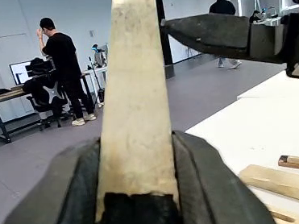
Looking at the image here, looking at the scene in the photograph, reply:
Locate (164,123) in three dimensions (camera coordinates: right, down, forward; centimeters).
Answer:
(0.5, 0.4, 9.0)

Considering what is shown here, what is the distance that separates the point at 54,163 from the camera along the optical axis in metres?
0.066

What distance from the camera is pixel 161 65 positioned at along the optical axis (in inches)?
4.23

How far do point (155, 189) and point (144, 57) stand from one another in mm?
58

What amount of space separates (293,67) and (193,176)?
135mm

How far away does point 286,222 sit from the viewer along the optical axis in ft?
0.953

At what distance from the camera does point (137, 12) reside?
0.419 ft

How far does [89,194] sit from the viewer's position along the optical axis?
68mm

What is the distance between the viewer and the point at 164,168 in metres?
0.080

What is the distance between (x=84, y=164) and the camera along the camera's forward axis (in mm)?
68

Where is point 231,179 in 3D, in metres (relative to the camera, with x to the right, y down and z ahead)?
(0.021, 0.017, 0.063)

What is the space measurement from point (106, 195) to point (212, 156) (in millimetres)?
34

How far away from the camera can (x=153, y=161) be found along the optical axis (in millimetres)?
82

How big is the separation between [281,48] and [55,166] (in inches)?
6.28

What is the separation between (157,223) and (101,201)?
1.9 centimetres

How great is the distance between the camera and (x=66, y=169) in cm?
6.3

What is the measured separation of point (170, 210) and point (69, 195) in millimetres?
33

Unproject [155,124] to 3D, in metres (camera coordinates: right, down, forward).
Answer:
(0.002, 0.005, 0.090)
